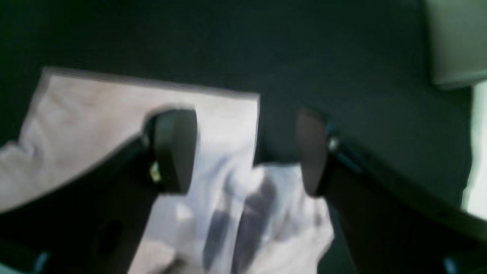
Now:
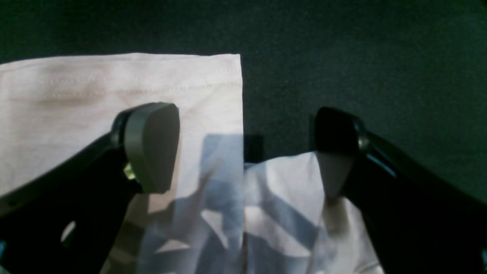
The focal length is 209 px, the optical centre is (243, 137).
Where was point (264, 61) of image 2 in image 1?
[267, 105]
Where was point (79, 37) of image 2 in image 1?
[157, 75]
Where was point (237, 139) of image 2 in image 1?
[244, 150]
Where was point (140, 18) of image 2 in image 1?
[197, 69]
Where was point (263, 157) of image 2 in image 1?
[258, 164]
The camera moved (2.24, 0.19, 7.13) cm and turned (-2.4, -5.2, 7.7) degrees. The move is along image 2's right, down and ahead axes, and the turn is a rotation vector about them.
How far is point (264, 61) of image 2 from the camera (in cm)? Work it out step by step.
In image 1: (267, 105)
Lens distortion: small
Without the rotation = (267, 105) rotated by (2.4, 5.2, -7.7) degrees = (281, 91)
Disparity in y = 91 − 61 = 30 px
Pixels from centre = 91 − 137 = -46 px
Depth = (focal length × move down − pixels from centre × move ahead) ÷ disparity = (209 × 0.19 − (-46) × 7.13) ÷ 30 = (39.71 − (-327.98)) ÷ 30 = 367.69 ÷ 30 = 12.3 cm
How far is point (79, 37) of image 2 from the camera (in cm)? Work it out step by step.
In image 1: (157, 75)
Lens distortion: small
Without the rotation = (157, 75) rotated by (2.4, 5.2, -7.7) degrees = (170, 78)
Disparity in x = 170 − 79 = 91 px
Pixels from centre = 170 − 243 = -73 px
Depth = (focal length × move right − pixels from centre × move ahead) ÷ disparity = (209 × 2.24 − (-73) × 7.13) ÷ 91 = (468.16 − (-520.49)) ÷ 91 = 988.65 ÷ 91 = 10.9 cm
